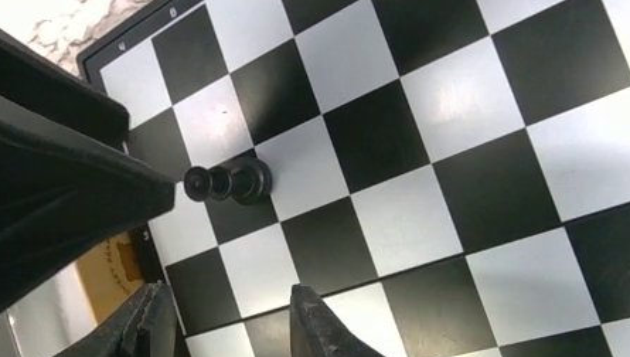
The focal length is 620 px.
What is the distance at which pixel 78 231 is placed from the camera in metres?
0.17

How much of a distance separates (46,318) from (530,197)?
25.6 centimetres

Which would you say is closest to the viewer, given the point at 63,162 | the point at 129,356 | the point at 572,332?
the point at 129,356

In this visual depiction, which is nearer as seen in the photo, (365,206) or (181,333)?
(365,206)

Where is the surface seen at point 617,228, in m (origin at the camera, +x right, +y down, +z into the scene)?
(0.090, 0.015, 0.192)

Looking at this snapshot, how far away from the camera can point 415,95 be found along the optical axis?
8.53 inches

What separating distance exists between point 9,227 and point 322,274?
12.0cm

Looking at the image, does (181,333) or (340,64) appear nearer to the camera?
(340,64)

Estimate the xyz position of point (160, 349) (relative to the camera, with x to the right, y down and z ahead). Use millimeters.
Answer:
(-32, 35, 122)

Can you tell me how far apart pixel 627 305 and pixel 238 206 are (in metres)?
0.14

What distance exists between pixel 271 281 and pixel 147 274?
0.214 feet

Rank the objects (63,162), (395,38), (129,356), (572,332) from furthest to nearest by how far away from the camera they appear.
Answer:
(395,38) → (572,332) → (63,162) → (129,356)

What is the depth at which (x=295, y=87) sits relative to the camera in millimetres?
236

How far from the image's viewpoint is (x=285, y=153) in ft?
0.79

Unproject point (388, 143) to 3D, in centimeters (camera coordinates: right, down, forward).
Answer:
(2.5, -1.2, 22.1)

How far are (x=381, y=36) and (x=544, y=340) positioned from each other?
0.377 feet

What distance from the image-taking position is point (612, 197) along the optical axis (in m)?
0.19

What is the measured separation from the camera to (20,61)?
17.3 cm

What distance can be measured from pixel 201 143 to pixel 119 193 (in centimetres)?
8.8

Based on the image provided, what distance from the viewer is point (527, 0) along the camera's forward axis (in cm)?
20.1

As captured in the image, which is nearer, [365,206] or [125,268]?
[365,206]

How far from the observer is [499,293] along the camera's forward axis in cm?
20.7

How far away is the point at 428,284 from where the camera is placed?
216 millimetres
